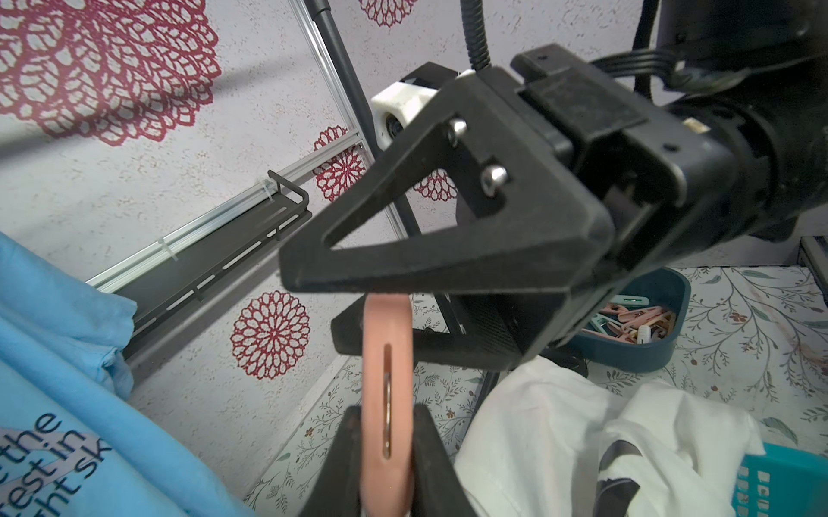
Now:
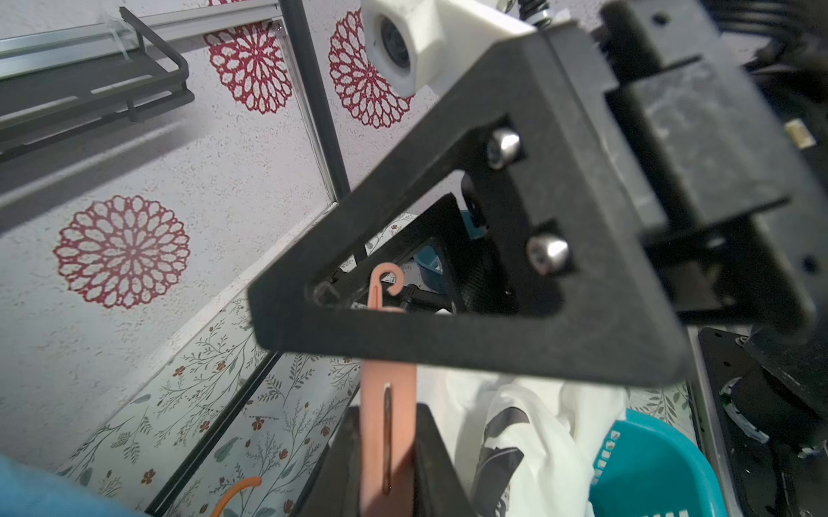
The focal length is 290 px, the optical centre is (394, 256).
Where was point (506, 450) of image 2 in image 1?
[618, 480]
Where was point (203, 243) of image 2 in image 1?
[319, 321]
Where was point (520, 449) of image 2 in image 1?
[634, 480]
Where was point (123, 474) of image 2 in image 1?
out of view
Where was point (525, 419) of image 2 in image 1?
[636, 451]
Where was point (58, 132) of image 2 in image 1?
[238, 257]
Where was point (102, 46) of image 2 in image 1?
[258, 197]
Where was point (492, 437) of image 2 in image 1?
[603, 470]
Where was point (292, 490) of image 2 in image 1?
out of view
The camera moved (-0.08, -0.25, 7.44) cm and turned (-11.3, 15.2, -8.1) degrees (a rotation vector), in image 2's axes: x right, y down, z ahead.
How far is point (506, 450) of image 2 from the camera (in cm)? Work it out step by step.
In image 1: (618, 480)
Lens distortion: small, but non-square pixels can throw off triangulation
Estimated depth ~ 20.7 cm
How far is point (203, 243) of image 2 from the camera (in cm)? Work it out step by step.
In image 1: (319, 321)
Lens distortion: small
With the camera's turn undone = (319, 321) rotated by (11.3, -15.2, 8.1) degrees = (226, 249)
Shift in x = 226 - 203 = 23 px
Pixels from centre = 226 - 394 = -168 px
Depth = (focal length * move right - pixels from centre * move ahead) / shift = (290 * (-0.08) - (-168) * 7.44) / 23 = (-23.2 - (-1249.92)) / 23 = 1226.72 / 23 = 53.3 cm
